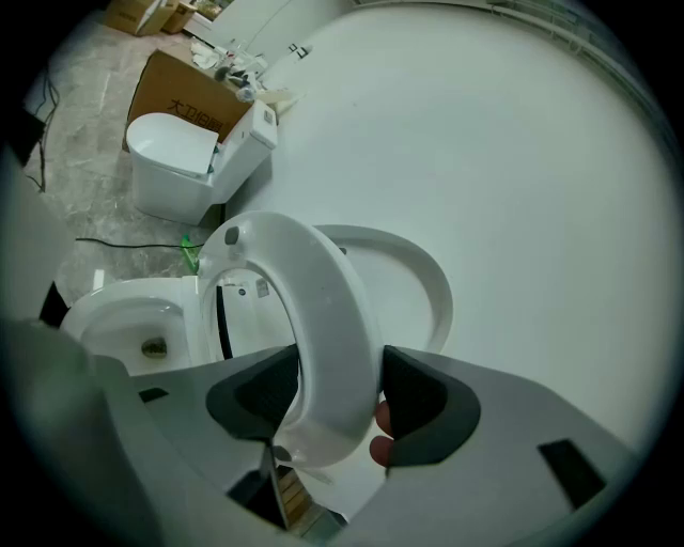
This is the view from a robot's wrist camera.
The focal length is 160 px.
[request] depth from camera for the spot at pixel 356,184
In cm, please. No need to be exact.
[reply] 43 centimetres.
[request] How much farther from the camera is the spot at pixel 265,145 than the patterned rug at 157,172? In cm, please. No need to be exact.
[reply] Not in view.
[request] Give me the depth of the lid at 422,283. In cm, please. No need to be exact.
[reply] 29 centimetres.
